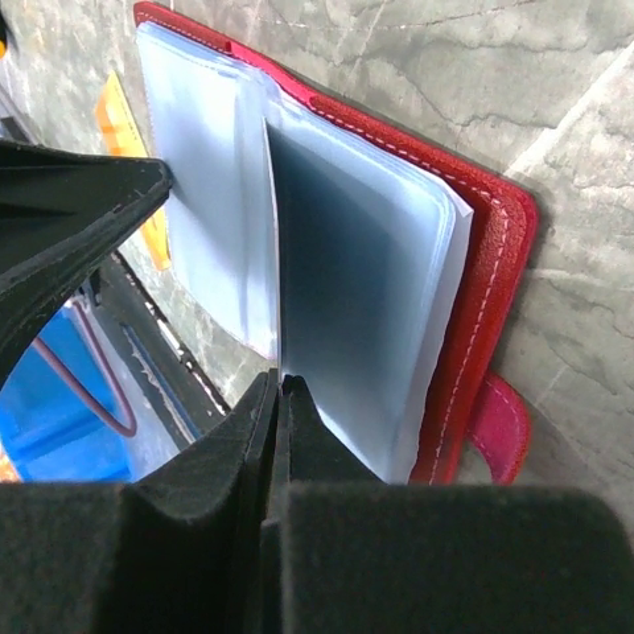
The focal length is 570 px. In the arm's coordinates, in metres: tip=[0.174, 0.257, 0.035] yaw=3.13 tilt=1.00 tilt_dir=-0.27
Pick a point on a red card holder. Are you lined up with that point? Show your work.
Red card holder: pixel (473, 406)
Going straight down, the gripper lands at: (330, 363)
Gap right in the image: about 0.041 m
Gap up in the image: about 0.015 m (measured in the arm's xy plane; from this camera angle, the point appears below the landing spot)
Image right, in the arm's axes = (cos(yaw), sin(yaw)) = (cos(3.13), sin(3.13)) = (-1.000, 0.012)
Image up, in the arm's axes = (-sin(yaw), cos(yaw)) = (-0.012, -1.000)
Move = gap right * image right + gap up * image up = 0.041 * (-1.000, 0.012) + 0.015 * (-0.012, -1.000) = (-0.041, -0.015) m
Target = tip + move = (0.174, 0.257) + (-0.041, -0.015) = (0.133, 0.242) m
Length of the move = sqrt((-0.041)^2 + (-0.015)^2) = 0.044 m
Lined up (within 0.02 m)? 0.044 >= 0.02, so no
